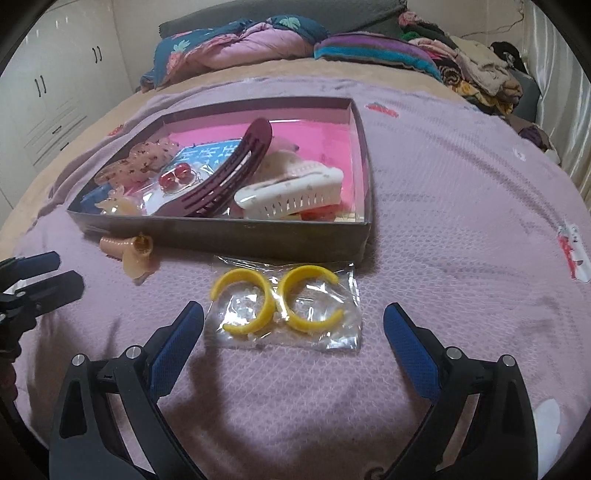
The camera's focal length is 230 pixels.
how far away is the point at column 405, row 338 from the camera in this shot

approx. 0.083 m

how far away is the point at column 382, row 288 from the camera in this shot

approx. 0.122 m

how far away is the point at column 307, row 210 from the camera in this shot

approx. 0.165 m

